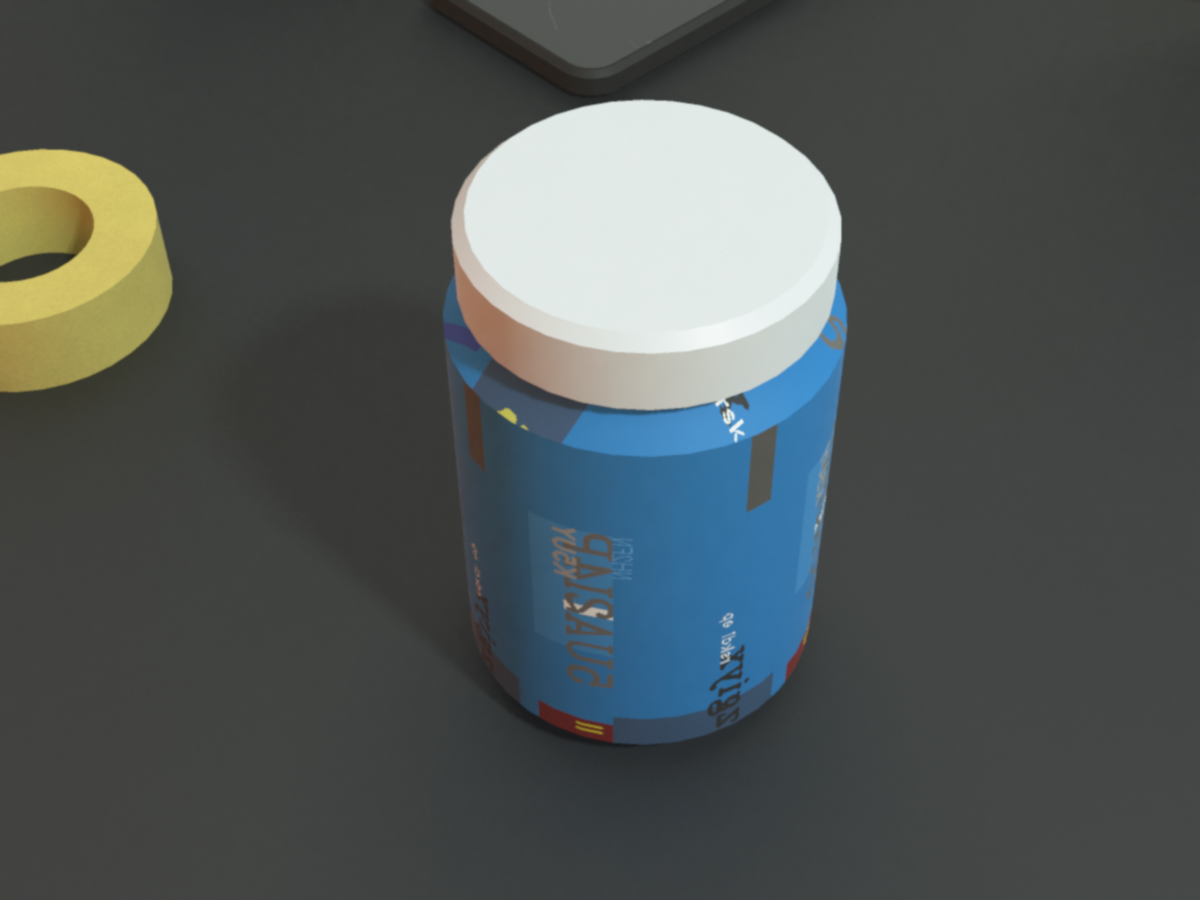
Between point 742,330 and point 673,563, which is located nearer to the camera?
point 742,330

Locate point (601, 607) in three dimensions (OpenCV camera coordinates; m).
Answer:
(0.000, 0.025, 0.283)

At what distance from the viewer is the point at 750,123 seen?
278 mm

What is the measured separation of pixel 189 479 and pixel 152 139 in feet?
0.380

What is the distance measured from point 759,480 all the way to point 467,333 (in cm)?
4.9

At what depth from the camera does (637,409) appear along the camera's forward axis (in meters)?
0.257

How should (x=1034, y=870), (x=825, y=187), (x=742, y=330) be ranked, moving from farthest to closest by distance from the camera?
(x=1034, y=870)
(x=825, y=187)
(x=742, y=330)

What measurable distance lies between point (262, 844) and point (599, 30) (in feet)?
0.778

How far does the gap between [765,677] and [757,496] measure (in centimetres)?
5.1

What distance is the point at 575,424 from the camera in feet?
0.846

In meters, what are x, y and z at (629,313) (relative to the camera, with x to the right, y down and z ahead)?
(0.004, -0.019, 0.248)

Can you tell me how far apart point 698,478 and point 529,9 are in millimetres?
235

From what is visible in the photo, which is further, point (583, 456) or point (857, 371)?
point (857, 371)

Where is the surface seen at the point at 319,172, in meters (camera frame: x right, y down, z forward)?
(-0.067, -0.066, 0.429)

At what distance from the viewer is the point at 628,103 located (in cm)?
28.1

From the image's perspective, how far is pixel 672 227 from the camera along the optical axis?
0.855 feet

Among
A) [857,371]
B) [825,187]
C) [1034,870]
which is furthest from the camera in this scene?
[857,371]

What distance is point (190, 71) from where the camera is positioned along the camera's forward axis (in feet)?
1.503

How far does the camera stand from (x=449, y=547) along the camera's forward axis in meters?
0.348

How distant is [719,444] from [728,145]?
48mm

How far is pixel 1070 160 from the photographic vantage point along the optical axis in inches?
16.94

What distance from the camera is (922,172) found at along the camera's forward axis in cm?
42.8
